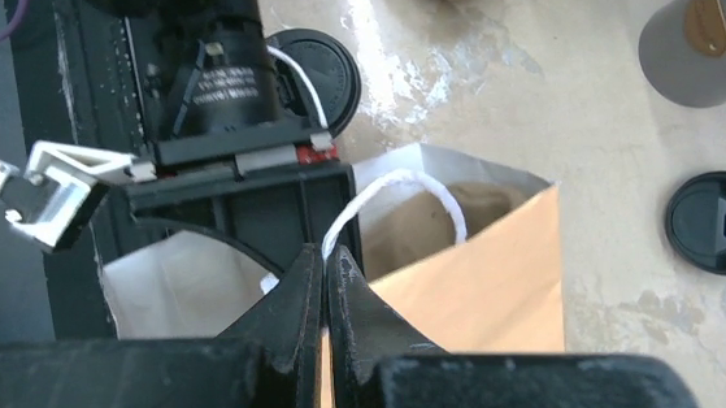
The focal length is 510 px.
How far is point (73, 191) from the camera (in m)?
0.23
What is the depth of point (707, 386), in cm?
44.0
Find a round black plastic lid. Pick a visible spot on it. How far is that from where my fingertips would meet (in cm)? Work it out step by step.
Where the fingertips would meet: pixel (326, 255), depth ≈ 14.9 cm
Round black plastic lid: pixel (700, 224), depth ≈ 45.1 cm
Ahead = object depth - fingertip depth = 45.1 - 14.9 = 30.2 cm
Right of the fingertips ≈ 33.2 cm
Down from the fingertips ≈ 0.9 cm
Total distance = sqrt(ahead^2 + right^2 + down^2) = sqrt(30.2^2 + 33.2^2 + 0.9^2) = 44.9 cm
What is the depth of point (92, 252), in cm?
46.2
